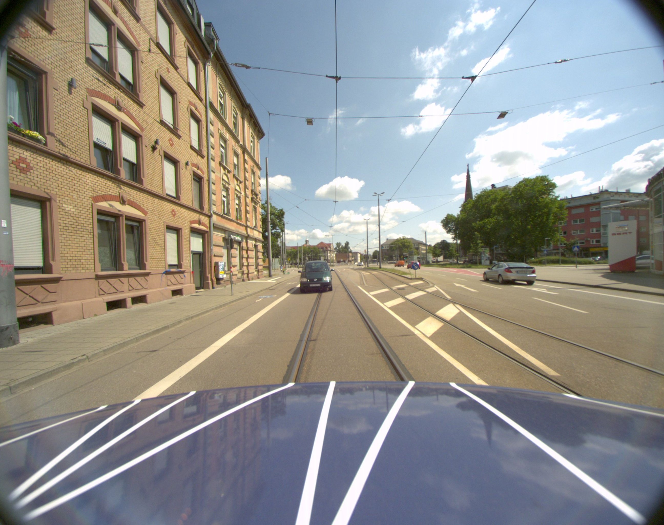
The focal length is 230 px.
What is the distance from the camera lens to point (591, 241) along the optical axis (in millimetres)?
61338

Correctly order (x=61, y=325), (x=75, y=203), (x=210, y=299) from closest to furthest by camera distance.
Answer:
(x=61, y=325) < (x=75, y=203) < (x=210, y=299)

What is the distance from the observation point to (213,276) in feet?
46.7

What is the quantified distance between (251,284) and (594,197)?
286ft

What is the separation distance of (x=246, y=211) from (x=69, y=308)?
1507 cm

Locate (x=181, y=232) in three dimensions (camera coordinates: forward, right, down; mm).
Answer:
(11429, -7457, -1573)

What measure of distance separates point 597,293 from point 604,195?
258 feet

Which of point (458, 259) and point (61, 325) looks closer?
point (61, 325)

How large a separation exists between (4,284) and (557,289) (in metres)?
19.9

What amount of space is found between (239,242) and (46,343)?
1443 centimetres

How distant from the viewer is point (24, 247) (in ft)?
18.8

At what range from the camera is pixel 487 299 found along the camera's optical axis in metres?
9.31

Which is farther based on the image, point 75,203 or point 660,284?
point 660,284

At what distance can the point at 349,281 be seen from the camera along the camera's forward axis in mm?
19000

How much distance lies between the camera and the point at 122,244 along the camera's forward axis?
8166 mm

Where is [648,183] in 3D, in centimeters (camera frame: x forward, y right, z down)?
(1746, 2360, -606)

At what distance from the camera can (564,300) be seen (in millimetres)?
9092

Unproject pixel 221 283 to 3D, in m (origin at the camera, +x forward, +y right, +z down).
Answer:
(15.50, -7.44, 1.23)

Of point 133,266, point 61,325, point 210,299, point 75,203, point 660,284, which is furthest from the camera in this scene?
point 660,284

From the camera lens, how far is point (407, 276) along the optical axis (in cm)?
2165

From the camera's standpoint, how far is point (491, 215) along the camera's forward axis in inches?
2288

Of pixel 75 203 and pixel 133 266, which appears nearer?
pixel 75 203

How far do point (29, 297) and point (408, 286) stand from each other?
1452 centimetres
